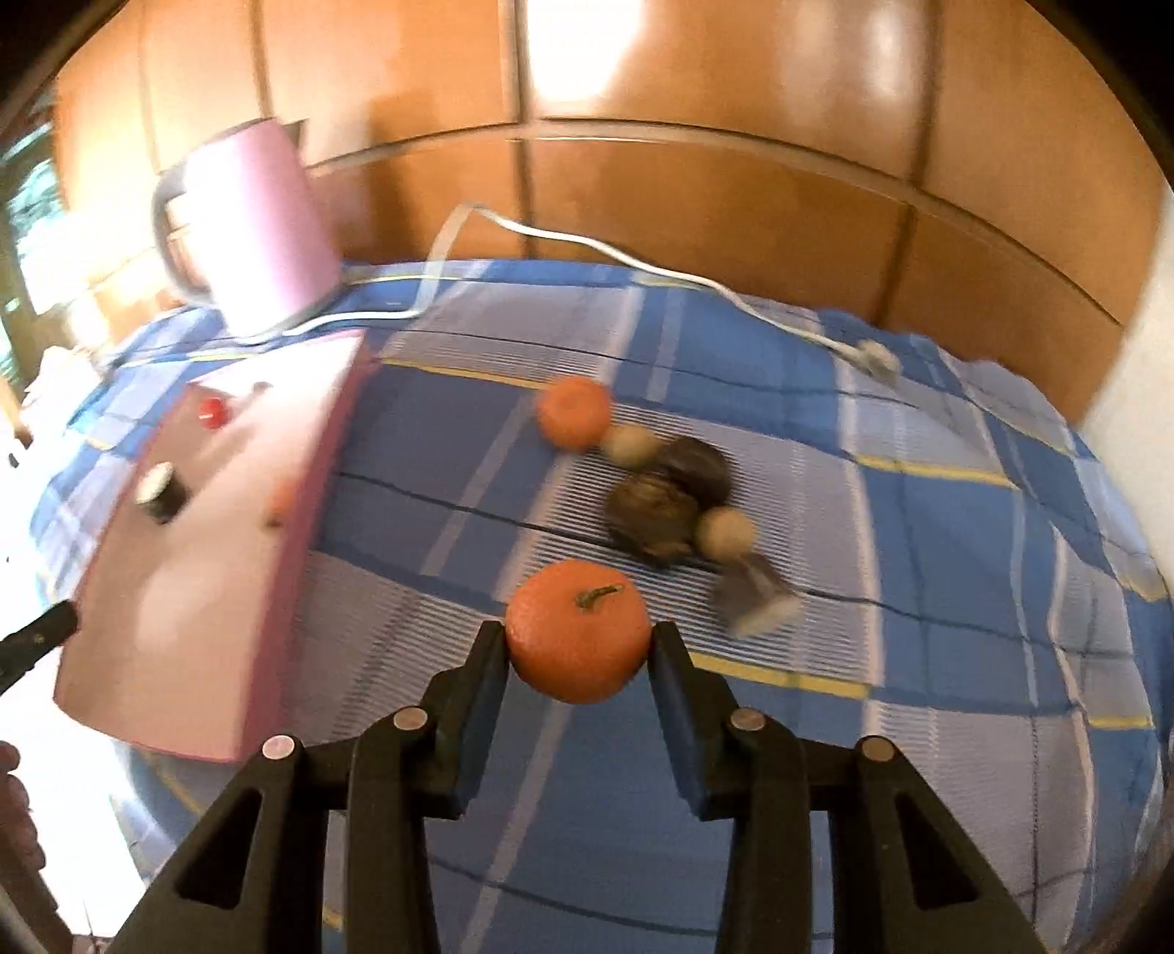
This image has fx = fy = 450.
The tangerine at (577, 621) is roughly 3 centimetres across.
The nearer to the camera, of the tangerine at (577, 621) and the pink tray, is the tangerine.
